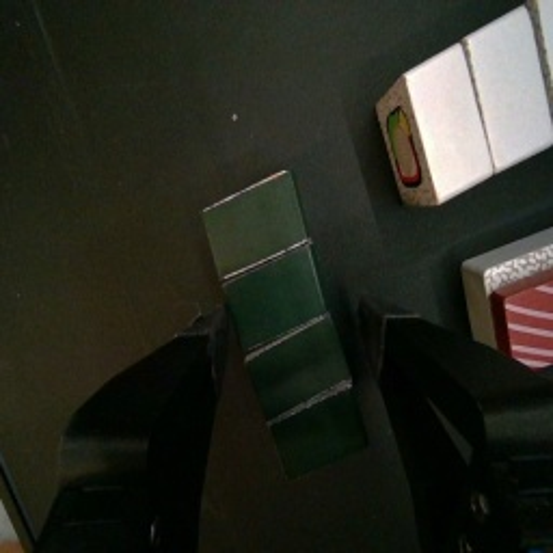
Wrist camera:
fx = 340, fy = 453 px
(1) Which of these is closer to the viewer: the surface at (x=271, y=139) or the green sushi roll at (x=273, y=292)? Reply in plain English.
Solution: The green sushi roll at (x=273, y=292) is nearer.
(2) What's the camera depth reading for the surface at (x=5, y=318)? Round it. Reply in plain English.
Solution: Roughly 17 cm.
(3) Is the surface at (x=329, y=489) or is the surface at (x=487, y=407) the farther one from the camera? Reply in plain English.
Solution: The surface at (x=329, y=489) lies farther out.
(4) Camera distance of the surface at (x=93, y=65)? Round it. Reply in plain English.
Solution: That's 16 cm.
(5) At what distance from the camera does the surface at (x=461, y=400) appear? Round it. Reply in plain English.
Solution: Its depth is about 8 cm.
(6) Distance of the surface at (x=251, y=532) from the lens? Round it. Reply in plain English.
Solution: Depth: 18 cm.
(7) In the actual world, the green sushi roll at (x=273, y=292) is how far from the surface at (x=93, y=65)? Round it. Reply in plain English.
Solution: It's about 12 cm.
